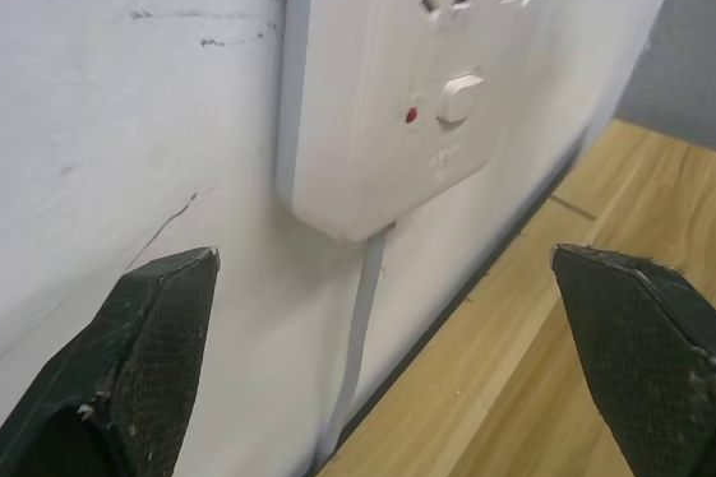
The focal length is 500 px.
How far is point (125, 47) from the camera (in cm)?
9.3
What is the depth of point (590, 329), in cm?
9.0
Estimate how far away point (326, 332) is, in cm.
21.8
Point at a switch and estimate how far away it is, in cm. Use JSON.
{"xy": [458, 93], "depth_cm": 14.8}
